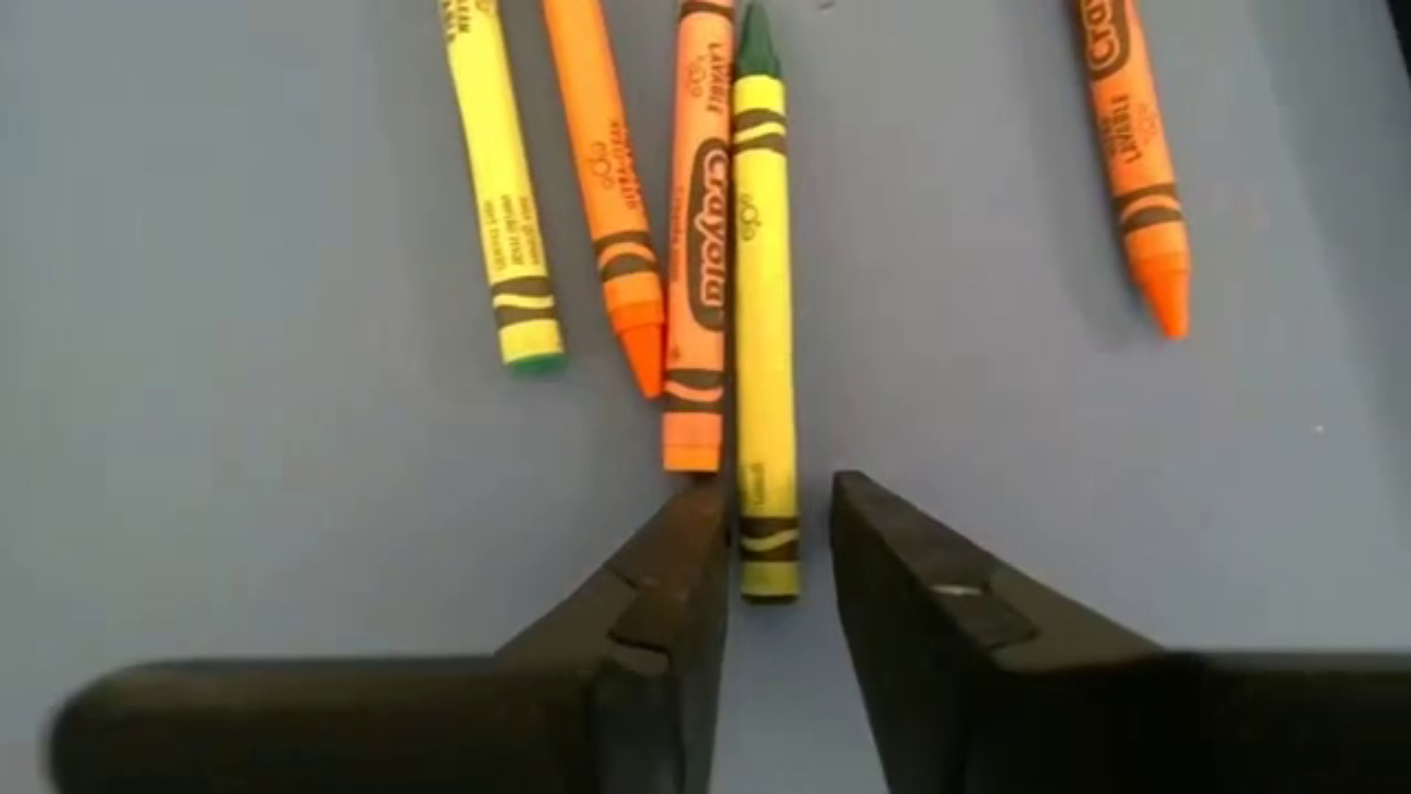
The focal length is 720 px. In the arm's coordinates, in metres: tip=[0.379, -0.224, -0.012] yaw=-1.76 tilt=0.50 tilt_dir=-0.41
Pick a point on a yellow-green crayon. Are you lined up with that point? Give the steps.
Yellow-green crayon: at (759, 309)
Where the gripper would land: (771, 514)
Offset right in the picture ≈ -0.005 m
Offset up in the picture ≈ 0.028 m
Picture right, in the arm's axes = (cos(yaw), sin(yaw)) = (cos(-1.76), sin(-1.76)) = (-0.188, -0.982)
Picture up, in the arm's axes = (-sin(yaw), cos(yaw)) = (0.982, -0.188)
Move = offset right × picture right + offset up × picture up = -0.005 × (-0.188, -0.982) + 0.028 × (0.982, -0.188) = (0.028, 0.000) m
New position = tip + move = (0.379, -0.224) + (0.028, 0.000) = (0.407, -0.224) m
Distance to move = √(0.028² + 0.000²) = 0.028 m
Lined up (within 0.02 m)? 0.028 ≥ 0.02, so no
